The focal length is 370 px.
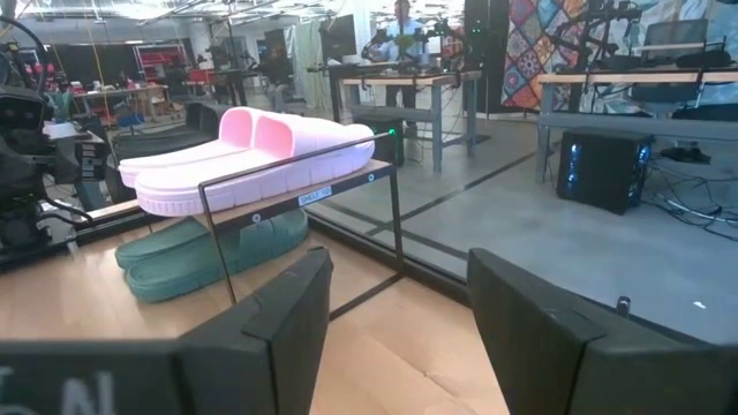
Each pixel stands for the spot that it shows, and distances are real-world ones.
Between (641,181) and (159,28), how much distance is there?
4.616 meters

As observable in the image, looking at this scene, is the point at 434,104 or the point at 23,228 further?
the point at 434,104

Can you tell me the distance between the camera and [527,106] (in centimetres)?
514.8

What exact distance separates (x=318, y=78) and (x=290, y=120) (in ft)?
14.173

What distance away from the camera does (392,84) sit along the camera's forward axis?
349.0cm

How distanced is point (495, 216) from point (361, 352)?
2.358m

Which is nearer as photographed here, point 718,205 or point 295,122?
point 295,122

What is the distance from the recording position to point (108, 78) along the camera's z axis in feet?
12.685

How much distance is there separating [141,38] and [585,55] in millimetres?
4249

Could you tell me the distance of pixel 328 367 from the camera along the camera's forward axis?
0.335 metres

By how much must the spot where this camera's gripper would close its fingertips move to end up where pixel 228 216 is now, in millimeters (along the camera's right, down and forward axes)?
(-120, -11, 182)

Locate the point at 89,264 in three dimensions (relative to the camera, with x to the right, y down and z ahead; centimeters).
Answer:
(-41.4, 8.7, 54.7)

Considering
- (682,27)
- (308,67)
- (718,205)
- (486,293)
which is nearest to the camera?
(486,293)

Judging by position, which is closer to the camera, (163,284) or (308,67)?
(163,284)

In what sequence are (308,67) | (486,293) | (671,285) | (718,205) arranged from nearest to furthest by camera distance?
1. (486,293)
2. (671,285)
3. (718,205)
4. (308,67)

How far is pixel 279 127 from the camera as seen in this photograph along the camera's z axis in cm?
35.1

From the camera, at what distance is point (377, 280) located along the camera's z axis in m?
0.454

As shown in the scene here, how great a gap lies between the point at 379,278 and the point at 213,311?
196 mm

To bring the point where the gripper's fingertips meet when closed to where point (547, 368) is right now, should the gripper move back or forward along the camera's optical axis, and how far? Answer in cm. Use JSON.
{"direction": "back", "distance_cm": 4.2}

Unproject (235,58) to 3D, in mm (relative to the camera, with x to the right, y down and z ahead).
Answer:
(-1502, -1676, 4200)

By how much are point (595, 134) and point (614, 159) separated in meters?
0.204

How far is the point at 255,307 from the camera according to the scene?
0.228 ft

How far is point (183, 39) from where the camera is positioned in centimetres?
402.8

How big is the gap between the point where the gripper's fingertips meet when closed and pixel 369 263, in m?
0.386

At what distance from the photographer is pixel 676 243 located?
2037 millimetres

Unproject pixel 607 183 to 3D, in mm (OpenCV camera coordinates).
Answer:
(1567, -147, 2431)

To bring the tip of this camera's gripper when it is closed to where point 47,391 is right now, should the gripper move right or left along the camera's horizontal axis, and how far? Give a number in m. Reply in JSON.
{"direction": "left", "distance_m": 0.041}
